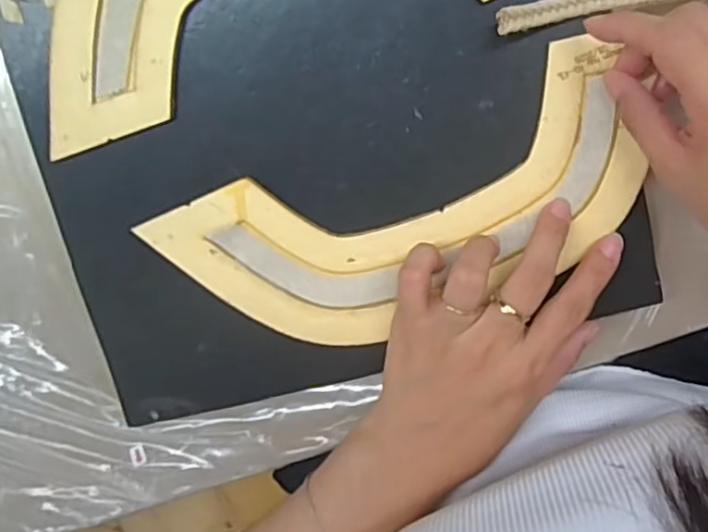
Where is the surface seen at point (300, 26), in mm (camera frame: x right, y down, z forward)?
(-26, -121, 303)

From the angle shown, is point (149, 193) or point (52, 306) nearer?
point (149, 193)

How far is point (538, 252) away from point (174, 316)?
7.81 inches

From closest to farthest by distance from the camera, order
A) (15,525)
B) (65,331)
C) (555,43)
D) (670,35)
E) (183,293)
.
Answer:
(670,35)
(555,43)
(183,293)
(65,331)
(15,525)

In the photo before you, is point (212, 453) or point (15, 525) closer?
point (212, 453)

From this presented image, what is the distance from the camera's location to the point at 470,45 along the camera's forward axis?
0.962ft

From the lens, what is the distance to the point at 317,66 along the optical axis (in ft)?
1.012

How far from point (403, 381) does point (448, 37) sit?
17.2cm

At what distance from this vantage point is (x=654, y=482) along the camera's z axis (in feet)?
0.718

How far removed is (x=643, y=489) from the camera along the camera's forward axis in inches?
8.62

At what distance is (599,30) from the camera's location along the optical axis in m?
0.251

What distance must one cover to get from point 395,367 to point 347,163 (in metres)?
0.106

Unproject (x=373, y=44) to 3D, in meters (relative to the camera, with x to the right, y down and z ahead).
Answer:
(0.010, -0.112, 0.301)

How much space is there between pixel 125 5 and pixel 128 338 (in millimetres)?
177

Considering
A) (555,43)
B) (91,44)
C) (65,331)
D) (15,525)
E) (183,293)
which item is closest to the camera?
(555,43)

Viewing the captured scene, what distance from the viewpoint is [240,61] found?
314 mm

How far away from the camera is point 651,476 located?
22.1cm

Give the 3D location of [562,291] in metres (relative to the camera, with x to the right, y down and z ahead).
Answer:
(0.104, 0.012, 0.302)

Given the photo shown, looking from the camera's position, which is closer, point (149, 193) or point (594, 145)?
point (594, 145)

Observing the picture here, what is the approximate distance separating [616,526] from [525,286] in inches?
4.15

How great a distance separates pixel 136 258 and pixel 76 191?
4.6 cm

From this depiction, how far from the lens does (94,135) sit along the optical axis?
0.332 metres

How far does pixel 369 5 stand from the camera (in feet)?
0.965
